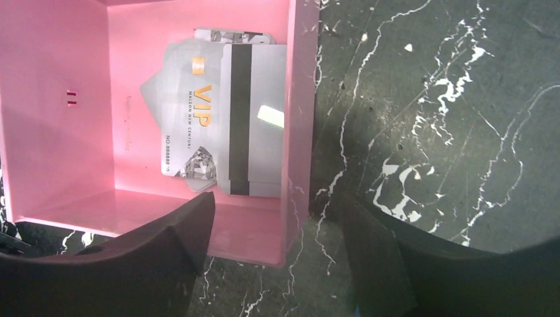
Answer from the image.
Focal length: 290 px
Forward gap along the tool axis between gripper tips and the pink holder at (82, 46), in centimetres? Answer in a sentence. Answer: Ignoring sideways offset, the pink holder at (82, 46) is ahead of the fingertips along the gripper's axis by 11 centimetres.
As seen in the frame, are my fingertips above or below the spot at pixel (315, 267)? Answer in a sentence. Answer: In the frame, the fingertips are above the spot at pixel (315, 267).
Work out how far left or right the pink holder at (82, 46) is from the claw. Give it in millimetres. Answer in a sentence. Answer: I need to move sideways to line up with the pink holder at (82, 46), and the move is 135 millimetres left.
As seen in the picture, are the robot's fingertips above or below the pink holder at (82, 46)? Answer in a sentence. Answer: In the picture, the robot's fingertips are below the pink holder at (82, 46).
